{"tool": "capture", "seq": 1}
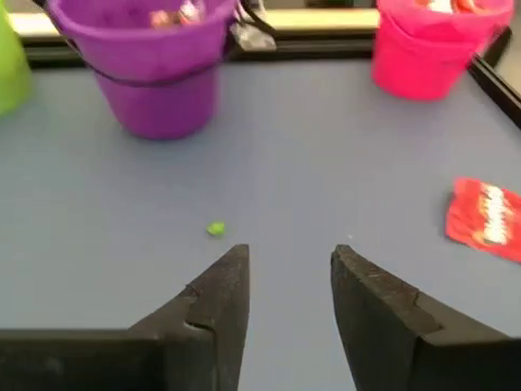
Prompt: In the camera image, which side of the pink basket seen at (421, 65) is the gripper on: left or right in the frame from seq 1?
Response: left

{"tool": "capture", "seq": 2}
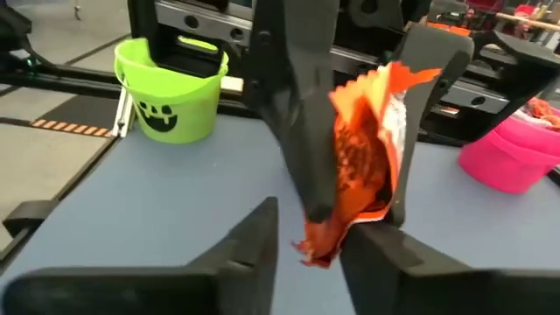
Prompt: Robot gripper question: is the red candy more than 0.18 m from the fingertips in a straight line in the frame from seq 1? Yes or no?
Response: yes

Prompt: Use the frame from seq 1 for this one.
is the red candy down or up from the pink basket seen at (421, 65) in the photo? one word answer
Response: down

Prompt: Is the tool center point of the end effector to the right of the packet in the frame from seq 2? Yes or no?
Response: no

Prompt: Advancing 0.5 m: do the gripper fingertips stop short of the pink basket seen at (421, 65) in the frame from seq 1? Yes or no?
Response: no

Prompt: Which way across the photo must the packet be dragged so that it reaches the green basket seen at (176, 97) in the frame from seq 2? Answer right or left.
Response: left

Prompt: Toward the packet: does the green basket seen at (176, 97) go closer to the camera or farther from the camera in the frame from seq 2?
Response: closer

